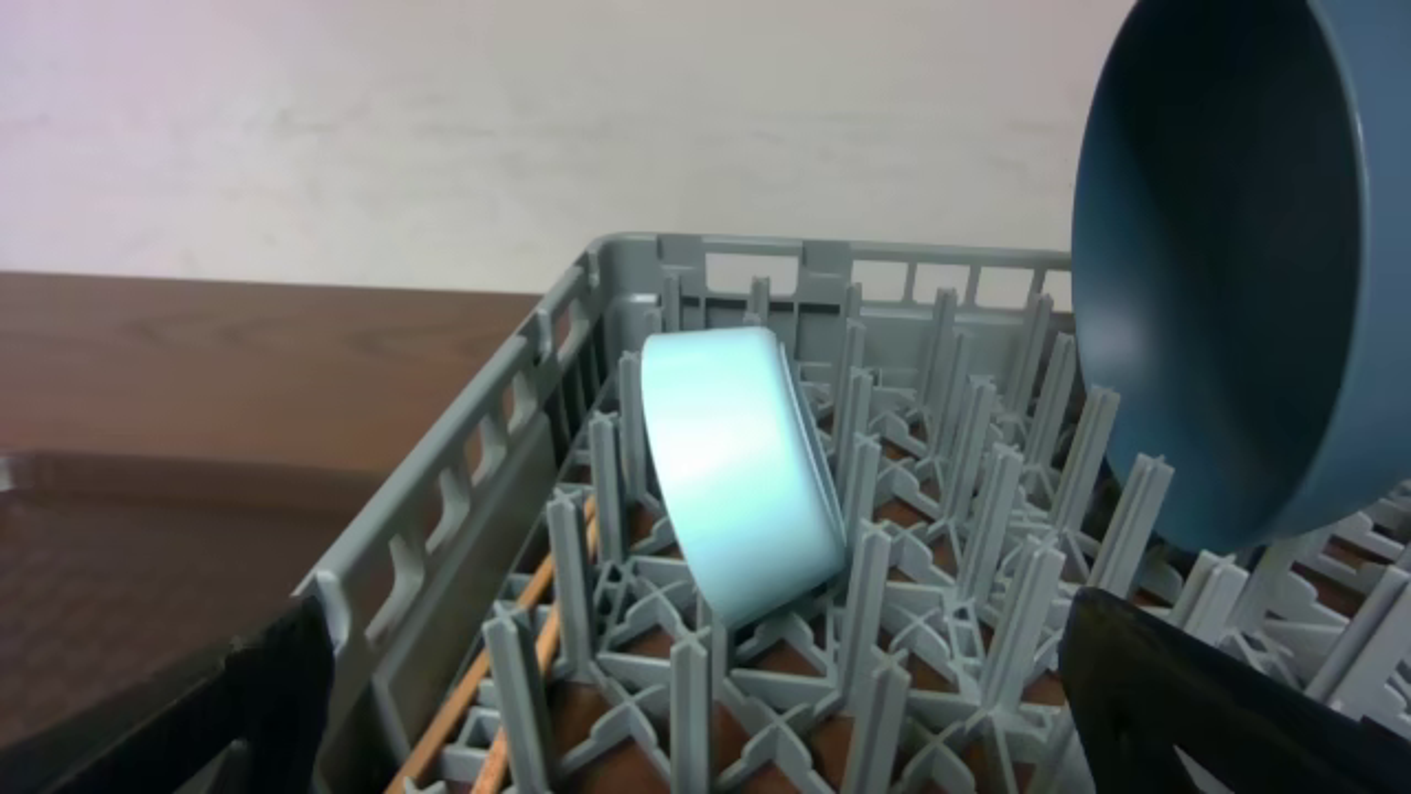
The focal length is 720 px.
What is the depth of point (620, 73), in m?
0.548
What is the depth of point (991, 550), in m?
0.293
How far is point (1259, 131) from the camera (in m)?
0.263
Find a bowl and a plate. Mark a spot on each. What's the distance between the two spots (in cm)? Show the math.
Bowl: at (739, 477), depth: about 23.0 cm
Plate: at (1246, 243), depth: about 27.8 cm
Gap in the image plane: about 21.9 cm
Depth gap = 27.8 - 23.0 = 4.8 cm
Total distance = sqrt(gap in the image plane^2 + depth gap^2) = sqrt(21.9^2 + 4.8^2) = 22.4 cm
